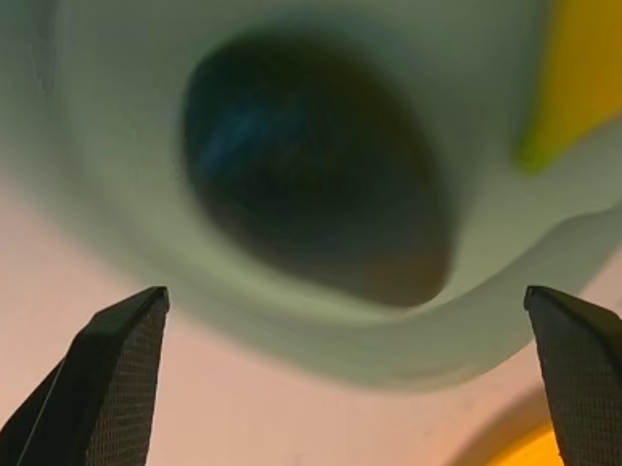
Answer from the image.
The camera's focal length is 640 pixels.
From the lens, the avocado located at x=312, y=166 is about 209 millimeters away.
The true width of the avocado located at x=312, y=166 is 94 millimeters.
